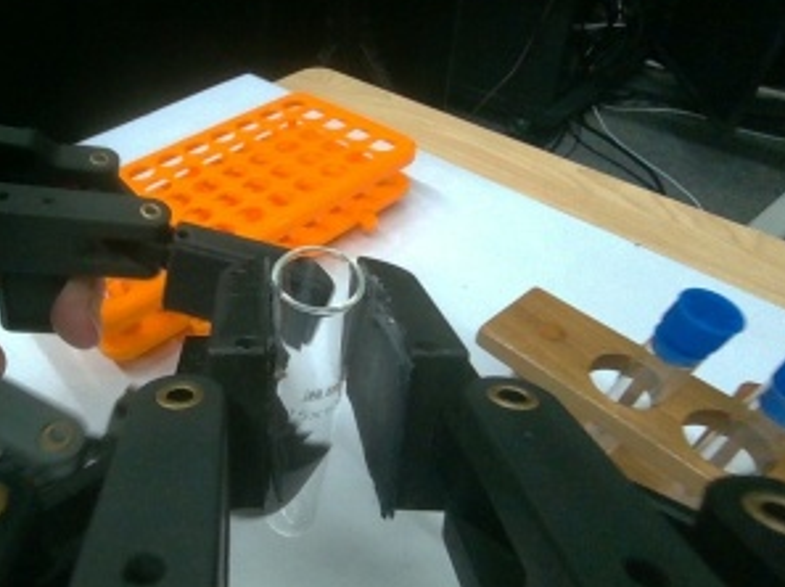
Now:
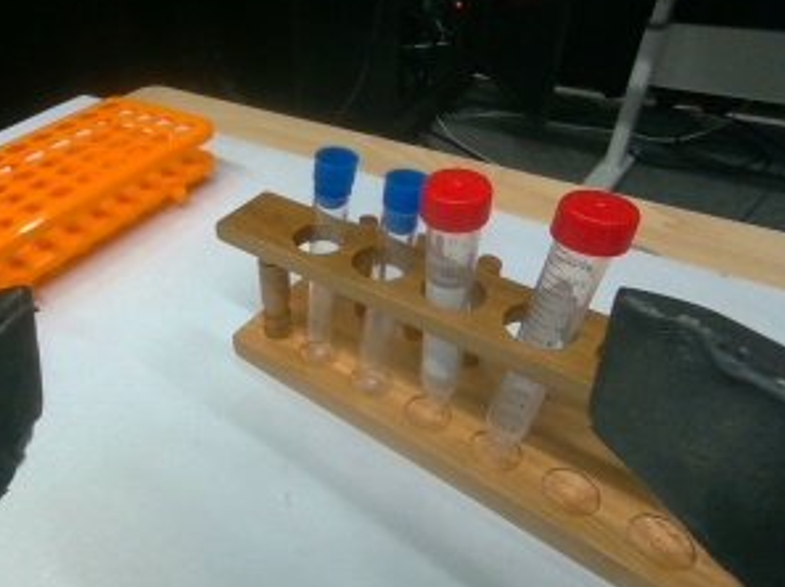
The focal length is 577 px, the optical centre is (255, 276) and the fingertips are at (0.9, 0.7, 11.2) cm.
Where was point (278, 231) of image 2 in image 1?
[568, 358]
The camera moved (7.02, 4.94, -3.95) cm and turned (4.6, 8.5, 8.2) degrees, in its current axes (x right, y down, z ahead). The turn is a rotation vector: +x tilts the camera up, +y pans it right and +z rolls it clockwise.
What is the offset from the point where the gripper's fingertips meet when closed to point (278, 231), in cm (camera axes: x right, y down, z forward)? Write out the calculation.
In image 1: (568, 358)
Lens distortion: small
Corrected for the turn = (568, 358) rotated by (-4.6, -8.5, -8.2) degrees = (479, 361)
Shift in x = 479 − 278 = 201 px
Pixels from centre = 479 − 255 = 224 px
Depth = (focal length × move right − pixels from centre × move ahead) ÷ shift = (577 × 7.02 − 224 × (-3.95)) ÷ 201 = (4050.54 − (-884.8)) ÷ 201 = 4935.34 ÷ 201 = 24.6 cm
Right of the camera = (x − centre x) × depth ÷ focal length = (278 − 255) × 24.6 ÷ 577 = 1.0 cm
Down from the camera = (y − centre y) × depth ÷ focal length = (231 − 276) × 24.6 ÷ 577 = -1.9 cm
Offset = (right, down, depth) − fingertips = (1.0, -1.9, 24.6) − (0.9, 0.7, 11.2) = (0.1, -2.6, 13.4) cm
Between the fingers? no
